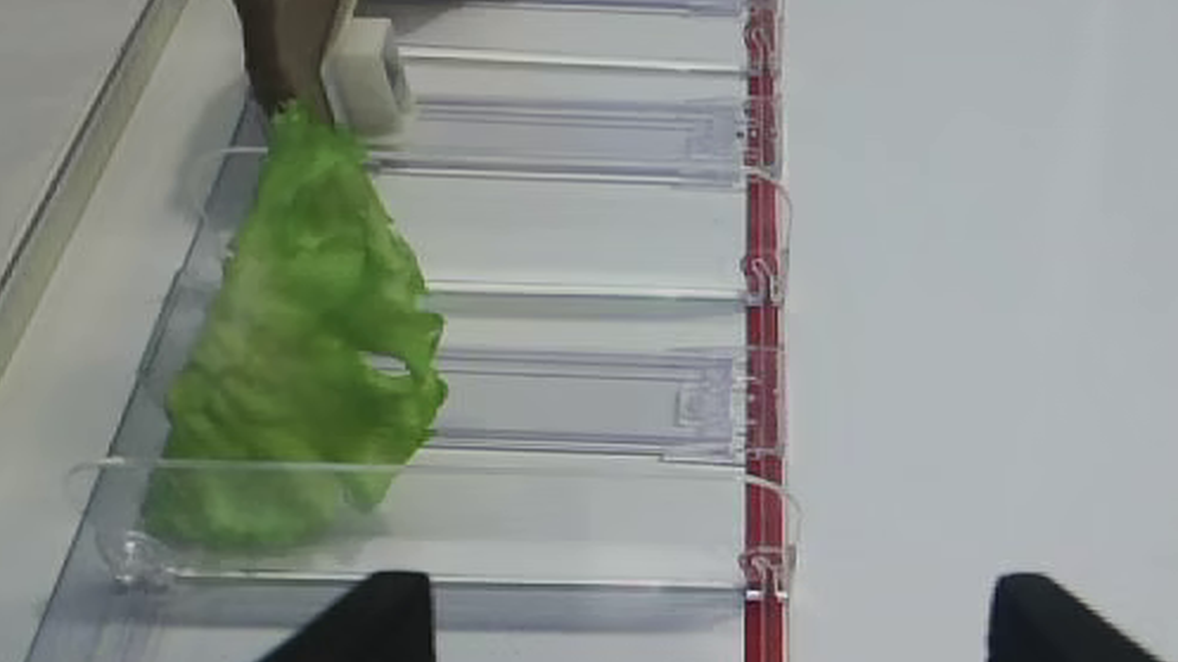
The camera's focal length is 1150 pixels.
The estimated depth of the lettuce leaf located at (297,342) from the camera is 28.7 centimetres.
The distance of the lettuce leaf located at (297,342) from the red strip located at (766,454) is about 13.3 centimetres.
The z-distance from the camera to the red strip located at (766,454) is 34.0 centimetres.
